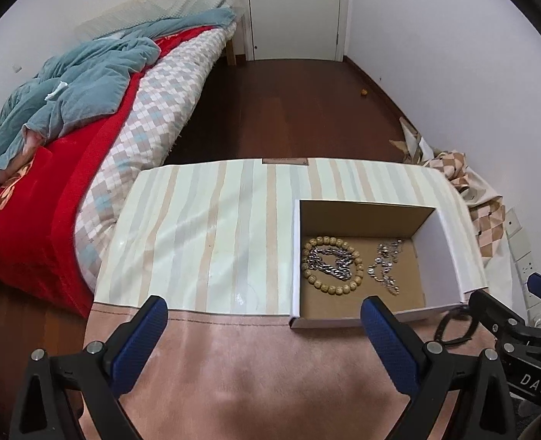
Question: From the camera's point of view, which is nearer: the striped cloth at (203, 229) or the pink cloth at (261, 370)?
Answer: the pink cloth

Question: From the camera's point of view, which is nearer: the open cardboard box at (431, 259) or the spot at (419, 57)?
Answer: the open cardboard box at (431, 259)

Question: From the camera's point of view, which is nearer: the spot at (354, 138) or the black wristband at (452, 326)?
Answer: the black wristband at (452, 326)

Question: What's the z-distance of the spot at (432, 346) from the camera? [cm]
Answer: 6.2 cm

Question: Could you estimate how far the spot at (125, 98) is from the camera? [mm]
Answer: 461 mm

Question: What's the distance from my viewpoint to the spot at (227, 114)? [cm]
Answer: 124.3 cm

